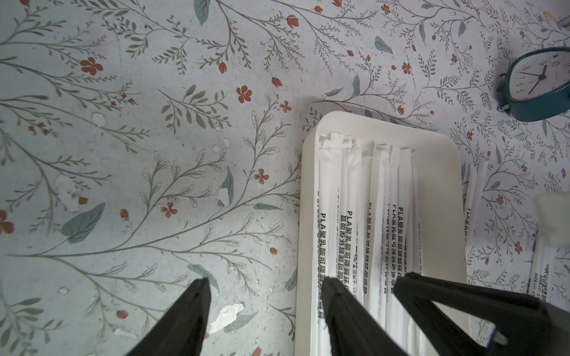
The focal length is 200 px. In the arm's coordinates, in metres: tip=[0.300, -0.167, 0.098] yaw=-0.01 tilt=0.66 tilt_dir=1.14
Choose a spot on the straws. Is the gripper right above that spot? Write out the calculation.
Straws: at (339, 200)
Where the gripper would land: (243, 248)
Error right in the image ≈ 0.098 m
Error up in the image ≈ 0.040 m
Image right, in the arm's axes = (cos(yaw), sin(yaw)) = (cos(-0.01), sin(-0.01)) = (1.000, -0.010)
Image up, in the arm's axes = (-sin(yaw), cos(yaw)) = (0.010, 1.000)
Move = error right × image right + error up × image up = 0.098 × (1.000, -0.010) + 0.040 × (0.010, 1.000) = (0.098, 0.039) m
Goal = tip + move = (0.300, -0.167) + (0.098, 0.039) = (0.398, -0.128) m
Distance to move = √(0.098² + 0.039²) = 0.105 m
Lined up (within 0.02 m)? 0.105 ≥ 0.02, so no
